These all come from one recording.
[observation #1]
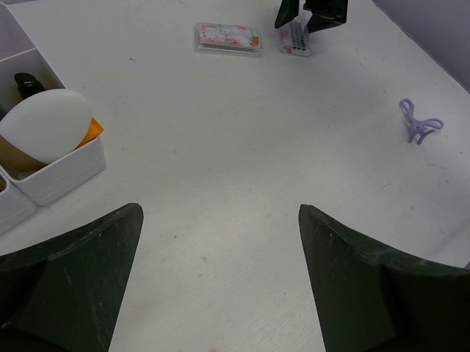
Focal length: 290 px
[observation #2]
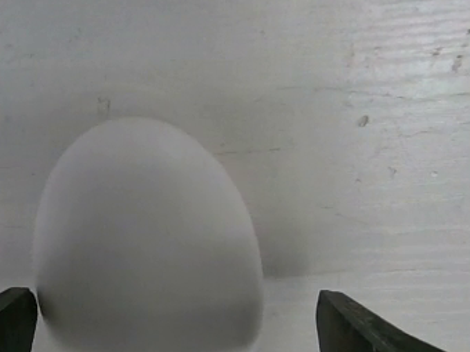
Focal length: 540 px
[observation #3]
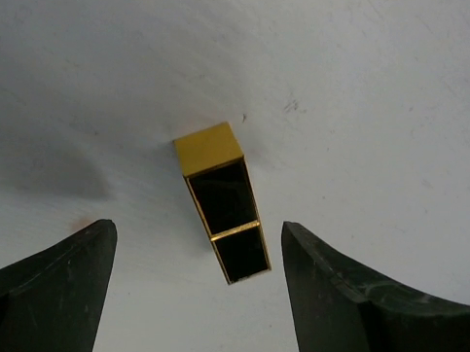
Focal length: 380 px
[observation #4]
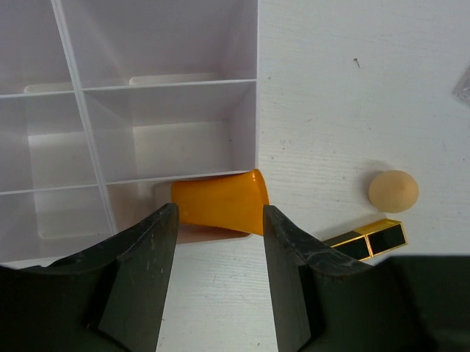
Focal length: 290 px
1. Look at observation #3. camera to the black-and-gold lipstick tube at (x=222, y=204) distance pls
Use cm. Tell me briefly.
Around 14.7 centimeters.
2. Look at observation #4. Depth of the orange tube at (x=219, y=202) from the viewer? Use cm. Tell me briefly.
Approximately 19.8 centimeters.
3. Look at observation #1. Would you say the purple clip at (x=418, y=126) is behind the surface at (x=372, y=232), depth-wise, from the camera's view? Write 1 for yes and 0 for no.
1
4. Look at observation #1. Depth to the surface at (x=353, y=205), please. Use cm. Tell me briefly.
42.2 centimeters.
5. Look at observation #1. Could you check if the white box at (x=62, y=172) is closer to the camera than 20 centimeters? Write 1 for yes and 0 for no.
0
